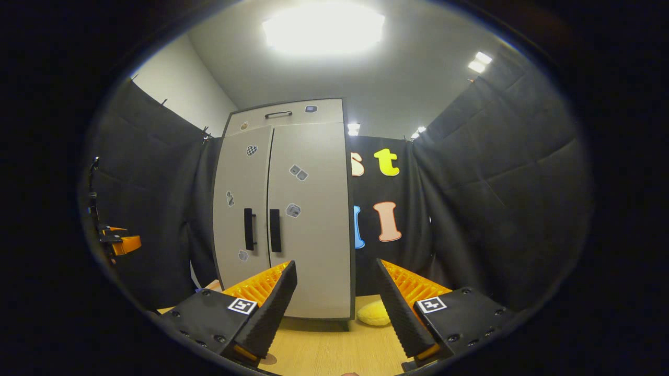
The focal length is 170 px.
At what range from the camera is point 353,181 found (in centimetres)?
113.2

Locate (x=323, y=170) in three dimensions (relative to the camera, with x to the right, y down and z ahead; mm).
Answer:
(-33, -80, 549)

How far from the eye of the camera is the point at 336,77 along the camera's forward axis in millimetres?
1747

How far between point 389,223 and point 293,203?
751 millimetres

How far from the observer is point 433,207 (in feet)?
3.31

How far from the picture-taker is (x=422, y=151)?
3.730 feet

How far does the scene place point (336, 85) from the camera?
1.92 metres

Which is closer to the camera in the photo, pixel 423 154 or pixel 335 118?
pixel 335 118

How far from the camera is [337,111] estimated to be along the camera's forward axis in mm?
646

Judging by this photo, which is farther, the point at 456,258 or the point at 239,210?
the point at 456,258

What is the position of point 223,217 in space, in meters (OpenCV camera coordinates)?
(-0.435, 0.116, 0.549)

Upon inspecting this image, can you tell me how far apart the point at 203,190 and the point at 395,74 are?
2.57 metres

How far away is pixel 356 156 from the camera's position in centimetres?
121.1

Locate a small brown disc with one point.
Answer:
[269,359]

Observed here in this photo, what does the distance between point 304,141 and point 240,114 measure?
459mm

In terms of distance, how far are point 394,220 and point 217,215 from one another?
1.04 m

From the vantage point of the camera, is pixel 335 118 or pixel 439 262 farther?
pixel 439 262

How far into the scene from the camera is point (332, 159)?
1.822 feet
